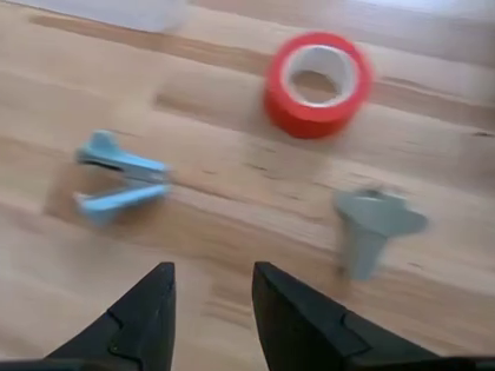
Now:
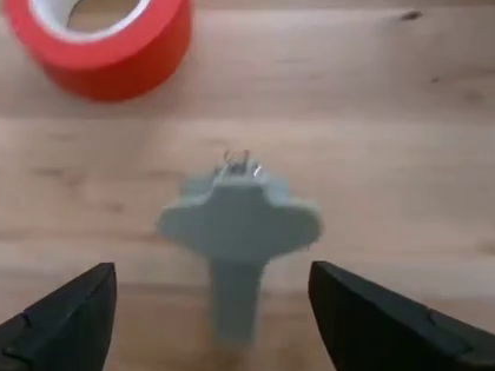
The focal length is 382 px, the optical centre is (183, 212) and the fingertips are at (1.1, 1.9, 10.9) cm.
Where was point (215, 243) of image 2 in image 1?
[370, 220]
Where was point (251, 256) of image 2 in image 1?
[385, 231]
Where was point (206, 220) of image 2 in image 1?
[374, 208]
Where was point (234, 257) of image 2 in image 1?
[376, 230]
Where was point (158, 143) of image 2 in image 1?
[324, 168]
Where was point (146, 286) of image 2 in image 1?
[301, 243]
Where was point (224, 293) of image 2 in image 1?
[362, 248]
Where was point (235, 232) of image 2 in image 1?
[384, 217]
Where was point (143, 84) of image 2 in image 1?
[324, 134]
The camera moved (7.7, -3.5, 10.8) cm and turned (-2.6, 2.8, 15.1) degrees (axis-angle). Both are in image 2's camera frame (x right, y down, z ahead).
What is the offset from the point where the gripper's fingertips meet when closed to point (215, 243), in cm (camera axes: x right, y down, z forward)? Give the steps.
Same point in image 1: (370, 220)
Lens distortion: small
Without the rotation = (370, 220) rotated by (2.6, -2.8, -15.1) degrees = (342, 157)
Parallax in x = 342 − 215 = 127 px
Pixels from centre = 342 − 183 = 159 px
Depth = (focal length × move right − pixels from centre × move ahead) ÷ parallax = (382 × 7.7 − 159 × 10.8) ÷ 127 = (2941.4 − 1717.2) ÷ 127 = 1224.2 ÷ 127 = 9.6 cm
Right of the camera = (x − centre x) × depth ÷ focal length = (215 − 183) × 9.6 ÷ 382 = 0.8 cm
Down from the camera = (y − centre y) × depth ÷ focal length = (243 − 212) × 9.6 ÷ 382 = 0.8 cm
From the fingertips = (right, down, depth) − fingertips = (0.8, 0.8, 9.6) − (1.1, 1.9, 10.9) = (-0.3, -1.1, -1.3) cm
Between the fingers? maybe
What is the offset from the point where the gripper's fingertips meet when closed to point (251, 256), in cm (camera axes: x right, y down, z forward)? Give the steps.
Same point in image 1: (385, 231)
Lens distortion: small
Without the rotation = (385, 231) rotated by (2.6, -2.8, -15.1) degrees = (358, 164)
Parallax in x = 358 − 251 = 107 px
Pixels from centre = 358 − 183 = 175 px
Depth = (focal length × move right − pixels from centre × move ahead) ÷ parallax = (382 × 7.7 − 175 × 10.8) ÷ 107 = (2941.4 − 1890) ÷ 107 = 1051.4 ÷ 107 = 9.8 cm
Right of the camera = (x − centre x) × depth ÷ focal length = (251 − 183) × 9.8 ÷ 382 = 1.7 cm
Down from the camera = (y − centre y) × depth ÷ focal length = (256 − 212) × 9.8 ÷ 382 = 1.1 cm
From the fingertips = (right, down, depth) − fingertips = (1.7, 1.1, 9.8) − (1.1, 1.9, 10.9) = (0.6, -0.8, -1.1) cm
Between the fingers? maybe
